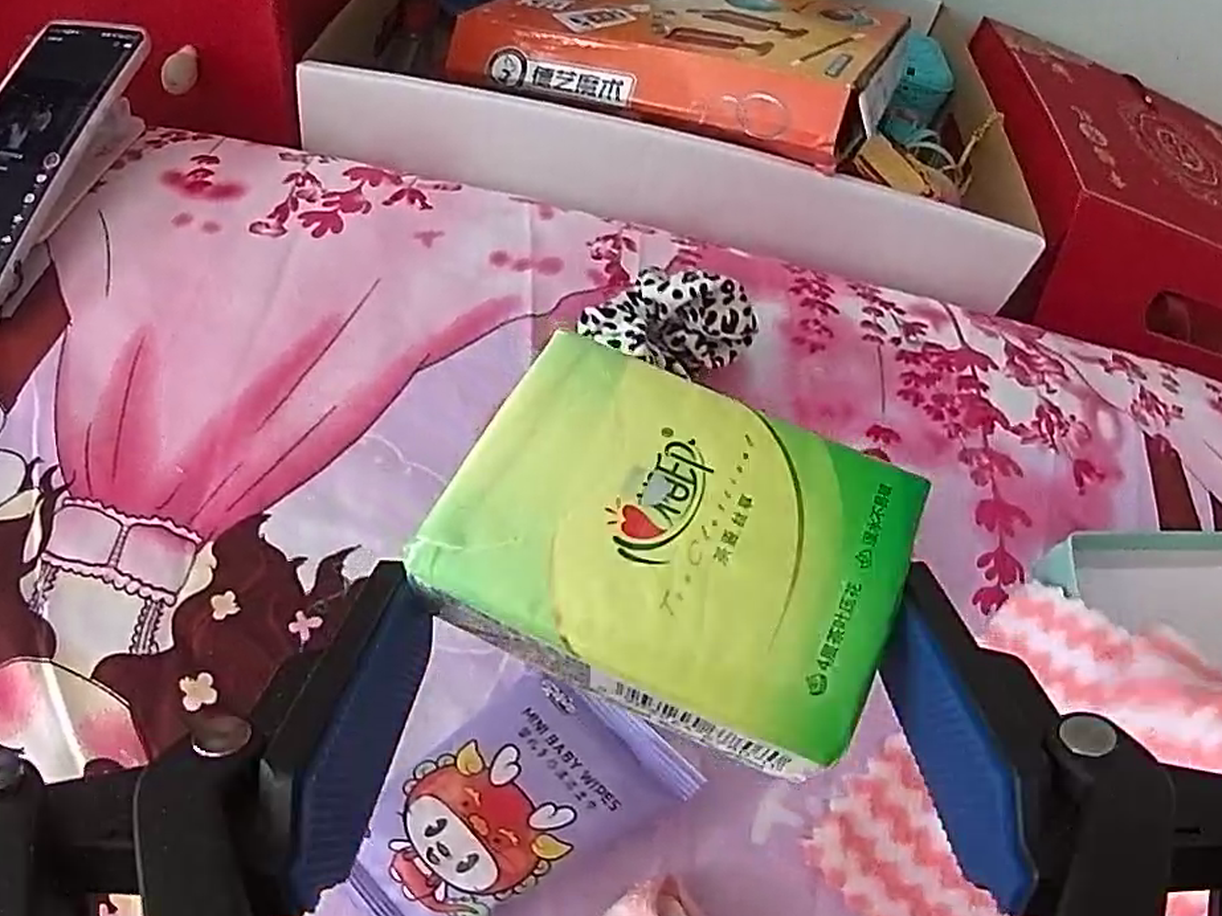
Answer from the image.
To get to the green tissue pack at 666,546, must the red carton at 1181,253 move right or left in the picture?
left
Quick check: is the green tissue pack at 666,546 less than 12cm wide?
Yes.
The green tissue pack at 666,546 is the target. Does the red carton at 1181,253 need to go farther from the camera or closer to it to reach it? Answer with one word.
closer
which way does the green tissue pack at 666,546 move in the image to get to the red carton at 1181,253, up or down?
up
